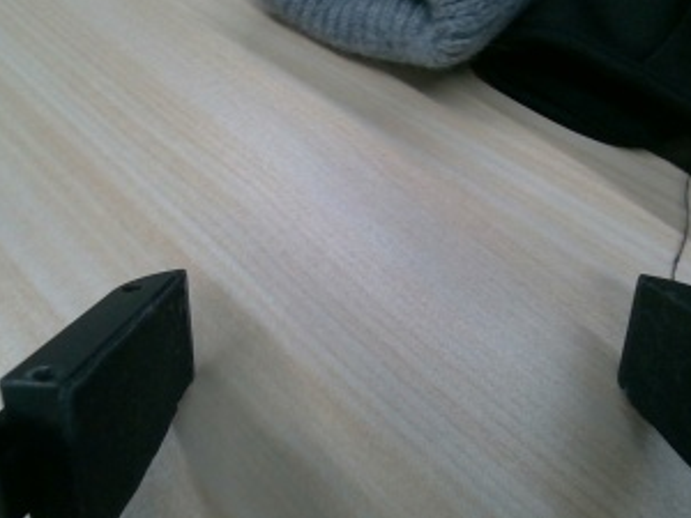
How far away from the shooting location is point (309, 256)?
0.115 meters

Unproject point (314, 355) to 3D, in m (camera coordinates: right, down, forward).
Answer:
(-0.006, 0.020, 0.104)

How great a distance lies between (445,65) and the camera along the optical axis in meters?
0.129

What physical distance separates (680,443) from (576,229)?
0.057 metres

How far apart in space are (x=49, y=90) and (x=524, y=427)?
149mm

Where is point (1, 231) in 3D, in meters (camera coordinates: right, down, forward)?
(-0.082, -0.007, 0.120)

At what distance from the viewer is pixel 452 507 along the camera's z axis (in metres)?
0.090

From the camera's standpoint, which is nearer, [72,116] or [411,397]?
[411,397]

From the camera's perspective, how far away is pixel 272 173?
12.6cm

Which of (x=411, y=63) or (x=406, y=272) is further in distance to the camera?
(x=411, y=63)

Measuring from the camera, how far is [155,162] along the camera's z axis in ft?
0.422

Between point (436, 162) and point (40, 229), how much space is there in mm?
98

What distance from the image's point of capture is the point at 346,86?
13.9cm

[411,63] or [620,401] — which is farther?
[411,63]

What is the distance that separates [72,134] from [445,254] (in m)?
0.102

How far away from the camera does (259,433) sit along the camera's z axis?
0.097 metres

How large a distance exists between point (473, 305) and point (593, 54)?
0.218 feet

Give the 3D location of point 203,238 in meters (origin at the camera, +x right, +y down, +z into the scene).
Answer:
(-0.033, -0.005, 0.118)

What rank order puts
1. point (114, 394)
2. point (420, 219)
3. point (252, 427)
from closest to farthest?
point (114, 394), point (252, 427), point (420, 219)

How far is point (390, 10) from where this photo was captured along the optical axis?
0.132 metres

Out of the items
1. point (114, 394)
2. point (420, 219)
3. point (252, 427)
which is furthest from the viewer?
point (420, 219)

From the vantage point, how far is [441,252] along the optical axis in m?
0.114

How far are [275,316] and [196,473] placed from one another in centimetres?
3.4
